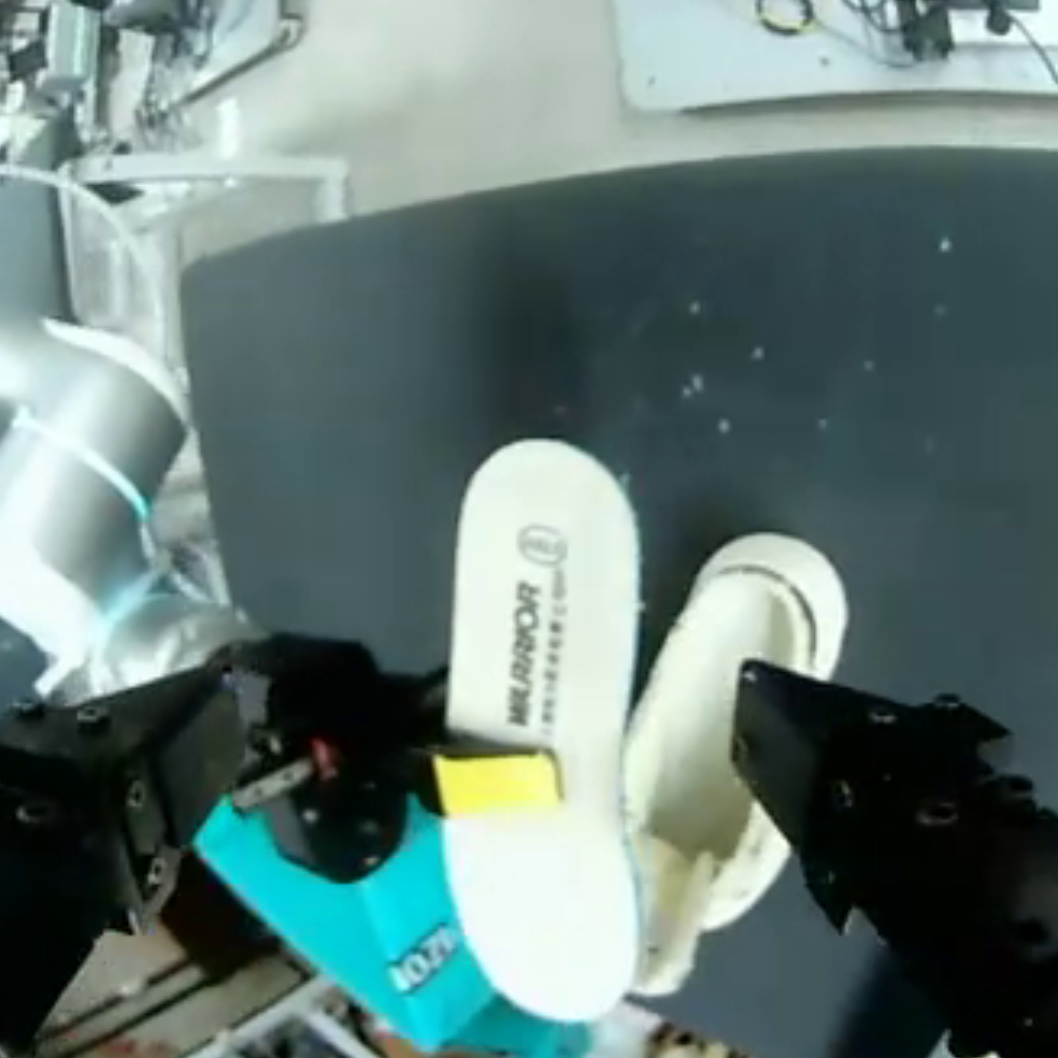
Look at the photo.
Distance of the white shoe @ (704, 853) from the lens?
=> approx. 11.5 inches
